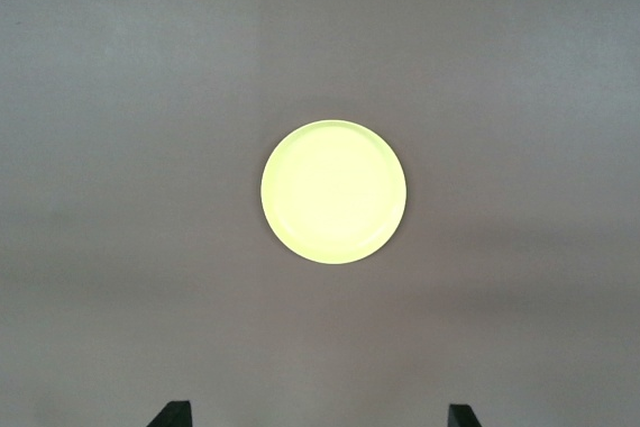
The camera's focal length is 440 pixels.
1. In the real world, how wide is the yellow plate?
I'd estimate 184 mm.
